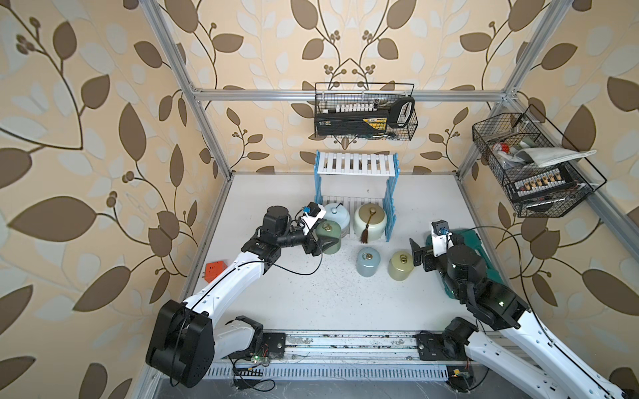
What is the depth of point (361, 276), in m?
0.901
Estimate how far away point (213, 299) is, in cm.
45.8
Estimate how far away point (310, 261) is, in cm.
94.1
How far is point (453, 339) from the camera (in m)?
0.652
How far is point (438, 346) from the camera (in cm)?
74.6
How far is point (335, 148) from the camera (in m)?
1.141
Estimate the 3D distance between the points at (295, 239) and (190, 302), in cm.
30.0
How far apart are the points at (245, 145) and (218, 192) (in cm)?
28.3
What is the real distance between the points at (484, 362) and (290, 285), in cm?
60.3
